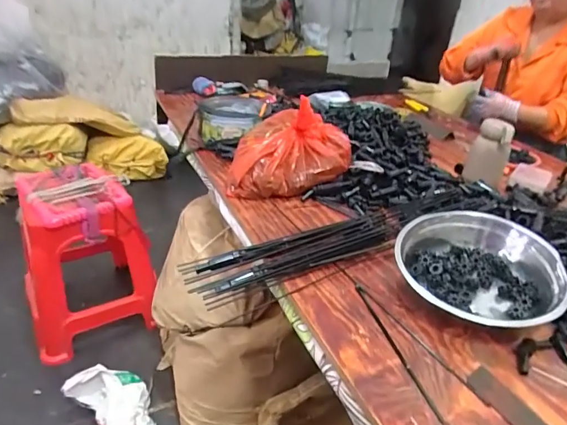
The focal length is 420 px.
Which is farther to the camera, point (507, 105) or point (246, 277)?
point (507, 105)

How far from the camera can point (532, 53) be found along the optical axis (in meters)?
1.394

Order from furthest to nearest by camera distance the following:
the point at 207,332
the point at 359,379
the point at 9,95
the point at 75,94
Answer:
the point at 75,94 > the point at 9,95 > the point at 207,332 > the point at 359,379

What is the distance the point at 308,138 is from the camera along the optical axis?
87.2 cm

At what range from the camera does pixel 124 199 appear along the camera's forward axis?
133.6 centimetres

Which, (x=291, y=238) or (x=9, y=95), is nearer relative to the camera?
(x=291, y=238)

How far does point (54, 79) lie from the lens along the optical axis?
213.7cm

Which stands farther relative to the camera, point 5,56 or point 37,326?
point 5,56

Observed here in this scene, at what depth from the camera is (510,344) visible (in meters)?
0.540

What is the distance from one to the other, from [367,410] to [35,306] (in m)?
1.204

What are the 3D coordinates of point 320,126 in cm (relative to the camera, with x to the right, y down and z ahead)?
(8.1, -18.6, 91.4)

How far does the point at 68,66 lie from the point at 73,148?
648mm

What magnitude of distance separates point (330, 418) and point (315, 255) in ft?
2.357

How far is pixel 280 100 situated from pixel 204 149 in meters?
0.441

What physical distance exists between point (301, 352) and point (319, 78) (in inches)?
43.15

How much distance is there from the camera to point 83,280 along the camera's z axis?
174.7 cm

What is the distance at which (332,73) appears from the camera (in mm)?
1689

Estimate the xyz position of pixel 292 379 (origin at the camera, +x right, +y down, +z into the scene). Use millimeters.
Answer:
(22, 418, 1060)

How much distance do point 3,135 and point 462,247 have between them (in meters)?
2.099

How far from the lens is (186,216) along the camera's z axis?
1121mm

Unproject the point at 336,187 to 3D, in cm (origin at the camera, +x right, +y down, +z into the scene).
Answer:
(10.6, -5.0, 83.4)

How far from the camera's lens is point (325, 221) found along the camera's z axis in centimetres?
80.5

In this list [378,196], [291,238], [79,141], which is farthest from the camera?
[79,141]
